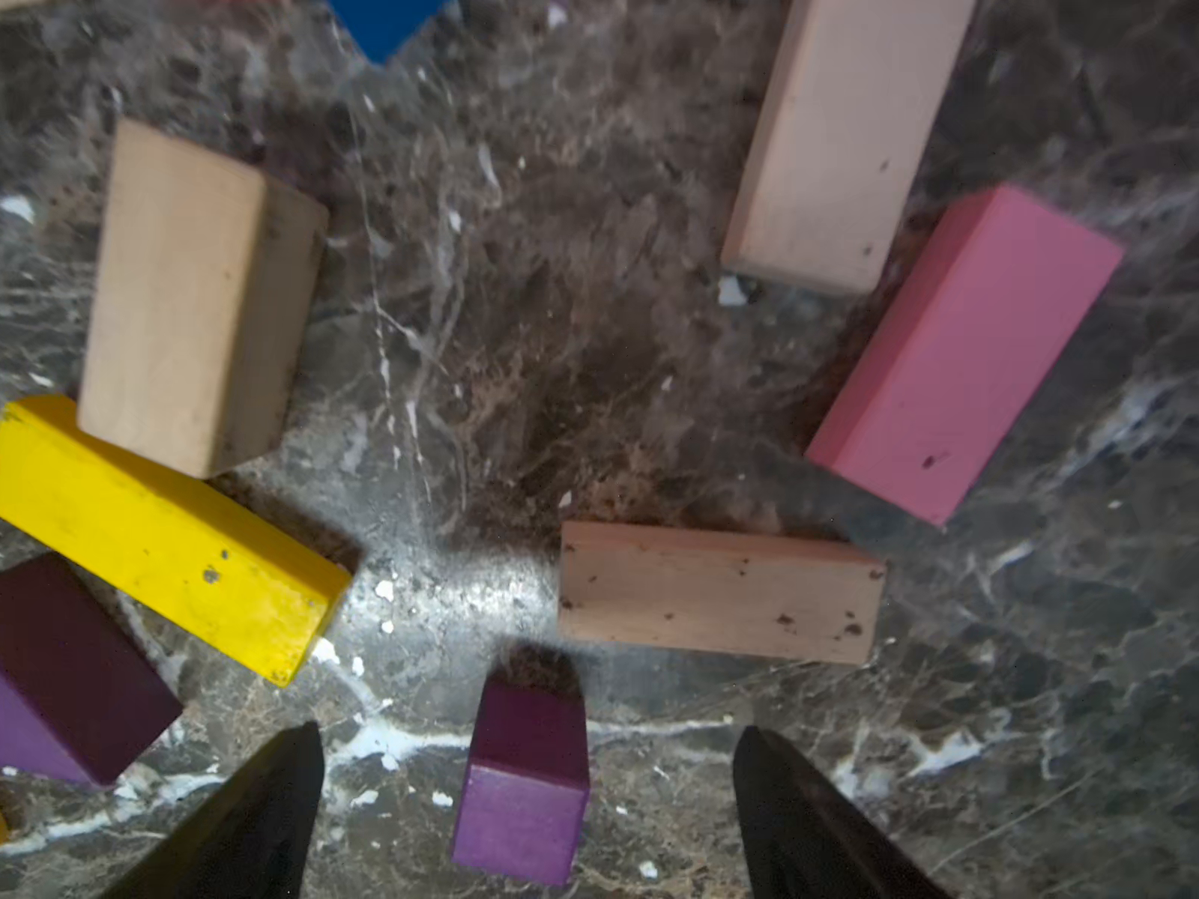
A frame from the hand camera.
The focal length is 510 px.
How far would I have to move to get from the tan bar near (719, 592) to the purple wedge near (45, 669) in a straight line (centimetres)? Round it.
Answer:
~18 cm.
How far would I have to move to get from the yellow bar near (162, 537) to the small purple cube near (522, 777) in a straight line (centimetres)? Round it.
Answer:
~11 cm.
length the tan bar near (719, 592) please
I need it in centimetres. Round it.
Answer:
~8 cm.
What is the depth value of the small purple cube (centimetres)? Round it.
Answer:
~12 cm.
